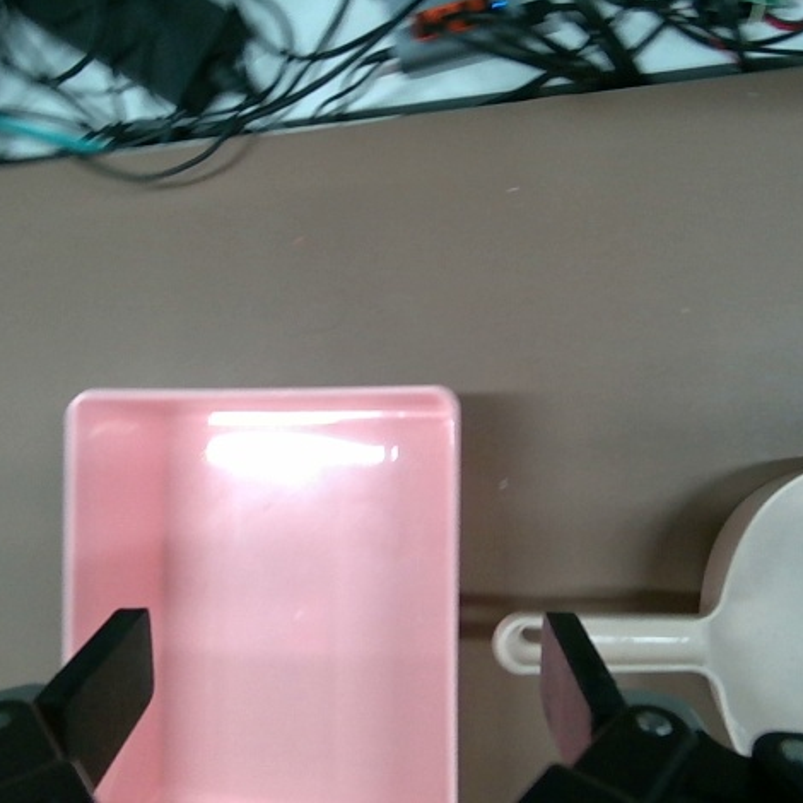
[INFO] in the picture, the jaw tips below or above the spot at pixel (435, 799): Above.
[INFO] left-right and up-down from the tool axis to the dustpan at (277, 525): 7 cm left, 6 cm down.
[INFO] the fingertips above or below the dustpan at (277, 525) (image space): Below.
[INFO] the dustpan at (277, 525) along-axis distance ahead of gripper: 32 cm.
